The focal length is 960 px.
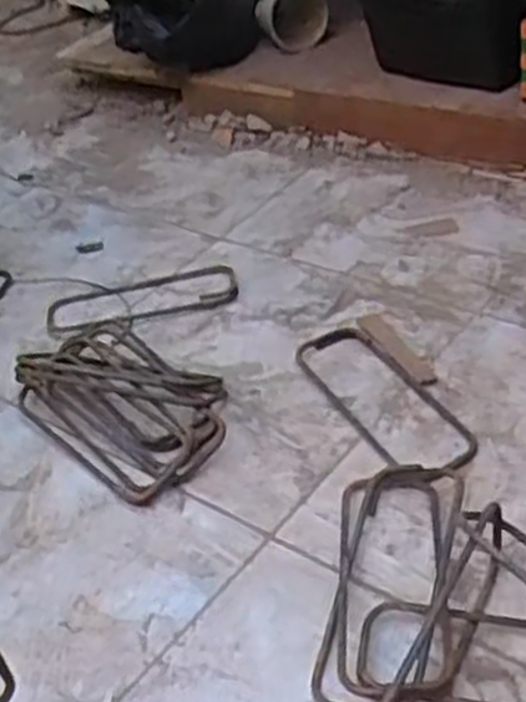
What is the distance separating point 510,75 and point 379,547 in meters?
0.726

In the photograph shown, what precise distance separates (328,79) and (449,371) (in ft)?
2.025

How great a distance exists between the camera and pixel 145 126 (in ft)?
5.106

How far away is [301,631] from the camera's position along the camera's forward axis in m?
0.813

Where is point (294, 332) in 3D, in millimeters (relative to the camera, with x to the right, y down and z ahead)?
(37, -21, 1141)

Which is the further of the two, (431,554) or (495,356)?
(495,356)

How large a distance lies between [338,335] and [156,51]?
678 mm

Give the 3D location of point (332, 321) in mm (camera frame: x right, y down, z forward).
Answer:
(81, -34, 1140)

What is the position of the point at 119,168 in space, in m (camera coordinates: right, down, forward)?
(-0.225, -0.284, 1.490)

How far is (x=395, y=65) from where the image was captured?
1.388 meters

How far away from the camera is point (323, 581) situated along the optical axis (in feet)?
2.807

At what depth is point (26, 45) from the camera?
193.5 cm

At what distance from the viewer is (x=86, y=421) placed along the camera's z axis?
104.9 cm

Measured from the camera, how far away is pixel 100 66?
5.332 feet

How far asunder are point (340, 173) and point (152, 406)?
1.746 ft

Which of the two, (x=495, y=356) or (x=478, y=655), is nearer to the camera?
(x=478, y=655)

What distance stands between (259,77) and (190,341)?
56.4 cm

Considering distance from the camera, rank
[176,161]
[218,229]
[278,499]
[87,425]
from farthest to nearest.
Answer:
1. [176,161]
2. [218,229]
3. [87,425]
4. [278,499]

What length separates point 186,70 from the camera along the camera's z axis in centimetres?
154.1

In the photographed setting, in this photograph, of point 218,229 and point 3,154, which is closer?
point 218,229

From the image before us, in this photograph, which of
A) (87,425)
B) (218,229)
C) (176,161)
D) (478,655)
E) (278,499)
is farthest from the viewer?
(176,161)

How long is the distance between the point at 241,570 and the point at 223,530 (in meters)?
0.052

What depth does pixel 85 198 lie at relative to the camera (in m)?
1.433
